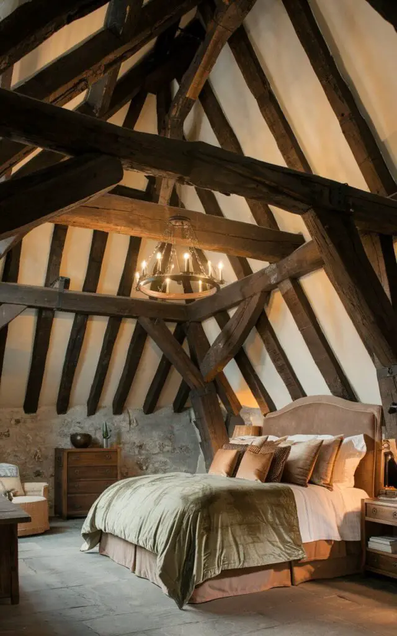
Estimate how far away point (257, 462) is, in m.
4.449
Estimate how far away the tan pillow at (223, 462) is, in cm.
482.4
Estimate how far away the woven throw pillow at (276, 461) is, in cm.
440.6
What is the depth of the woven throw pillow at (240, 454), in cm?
486.3
